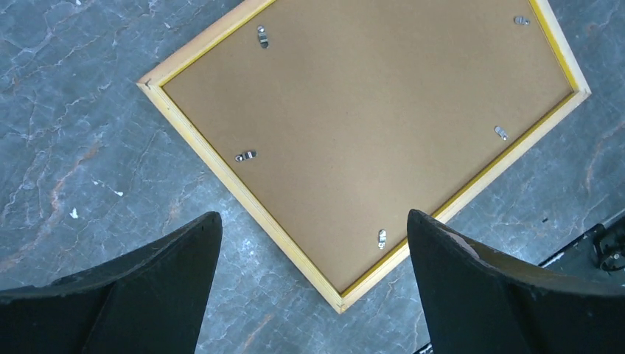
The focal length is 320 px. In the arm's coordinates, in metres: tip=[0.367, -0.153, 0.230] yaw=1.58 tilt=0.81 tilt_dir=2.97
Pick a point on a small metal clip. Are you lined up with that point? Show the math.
Small metal clip: at (263, 40)
Spot straight below the gripper: (279, 177)
Error right in the image ≈ -0.016 m
Error up in the image ≈ 0.145 m
Image right, in the arm's axes = (cos(yaw), sin(yaw)) = (cos(1.58), sin(1.58)) = (-0.009, 1.000)
Image up, in the arm's axes = (-sin(yaw), cos(yaw)) = (-1.000, -0.009)
Move = error right × image right + error up × image up = -0.016 × (-0.009, 1.000) + 0.145 × (-1.000, -0.009) = (-0.145, -0.017) m
Target = tip + move = (0.367, -0.153) + (-0.145, -0.017) = (0.222, -0.170) m
Length of the move = √((-0.145)² + (-0.017)²) = 0.146 m
Lined up (within 0.02 m)? 0.146 ≥ 0.02, so no
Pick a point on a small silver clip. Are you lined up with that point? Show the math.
Small silver clip: at (382, 231)
Spot straight below the gripper: (279, 177)
Error right in the image ≈ 0.123 m
Error up in the image ≈ -0.070 m
Image right, in the arm's axes = (cos(yaw), sin(yaw)) = (cos(1.58), sin(1.58)) = (-0.009, 1.000)
Image up, in the arm's axes = (-sin(yaw), cos(yaw)) = (-1.000, -0.009)
Move = error right × image right + error up × image up = 0.123 × (-0.009, 1.000) + (-0.070) × (-1.000, -0.009) = (0.069, 0.124) m
Target = tip + move = (0.367, -0.153) + (0.069, 0.124) = (0.436, -0.029) m
Length of the move = √(0.069² + 0.124²) = 0.142 m
Lined up (within 0.02 m)? 0.142 ≥ 0.02, so no
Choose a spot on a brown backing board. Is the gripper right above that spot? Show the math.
Brown backing board: at (329, 99)
Spot straight below the gripper: (279, 177)
Error right in the image ≈ 0.056 m
Error up in the image ≈ 0.085 m
Image right, in the arm's axes = (cos(yaw), sin(yaw)) = (cos(1.58), sin(1.58)) = (-0.009, 1.000)
Image up, in the arm's axes = (-sin(yaw), cos(yaw)) = (-1.000, -0.009)
Move = error right × image right + error up × image up = 0.056 × (-0.009, 1.000) + 0.085 × (-1.000, -0.009) = (-0.086, 0.055) m
Target = tip + move = (0.367, -0.153) + (-0.086, 0.055) = (0.281, -0.098) m
Length of the move = √((-0.086)² + 0.055²) = 0.102 m
Lined up (within 0.02 m)? 0.102 ≥ 0.02, so no
